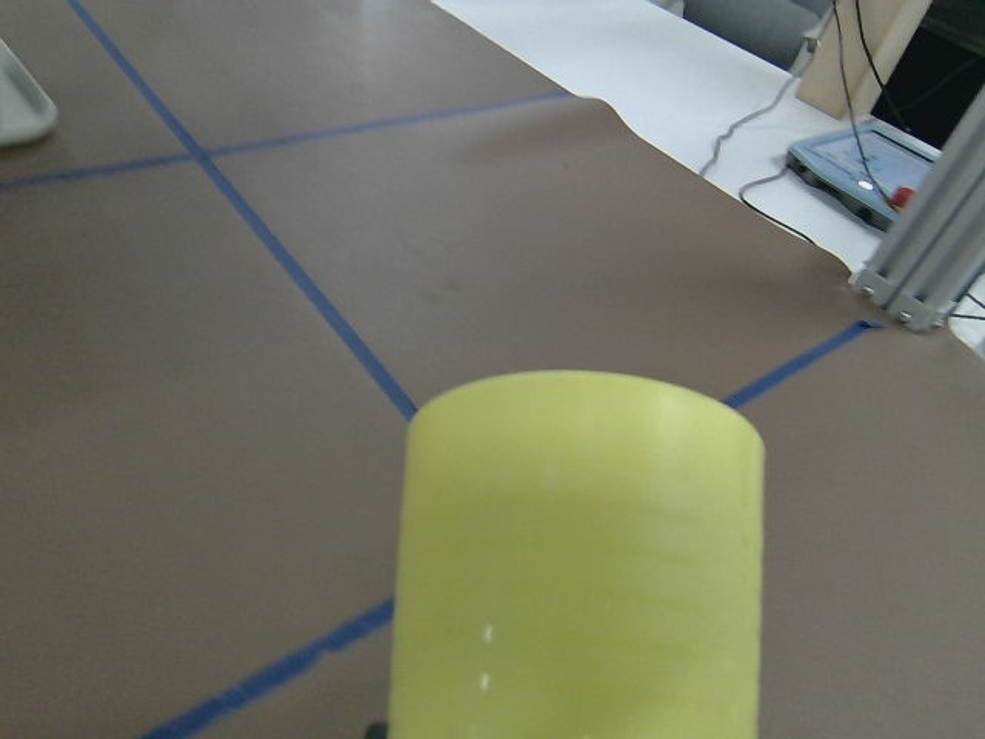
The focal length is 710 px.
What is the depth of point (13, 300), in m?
0.40
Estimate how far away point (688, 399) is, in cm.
12.8
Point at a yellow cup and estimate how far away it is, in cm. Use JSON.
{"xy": [579, 581], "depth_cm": 11.5}
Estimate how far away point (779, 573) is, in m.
0.36
